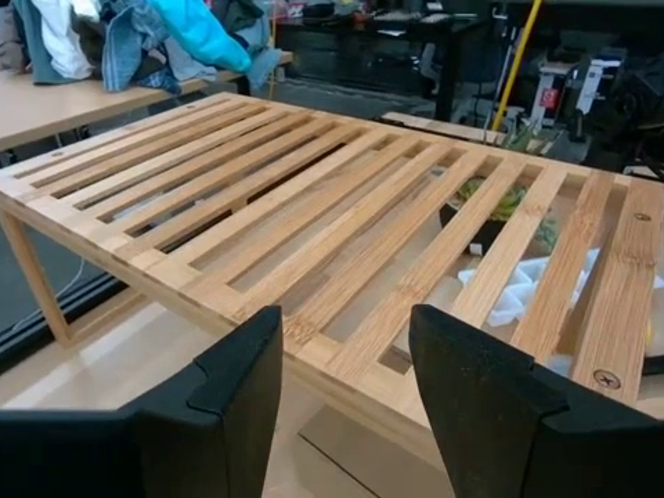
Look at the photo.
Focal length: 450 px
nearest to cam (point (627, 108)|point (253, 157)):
point (253, 157)
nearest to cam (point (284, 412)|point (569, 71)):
point (284, 412)
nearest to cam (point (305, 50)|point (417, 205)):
point (417, 205)
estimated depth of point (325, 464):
27.2 cm
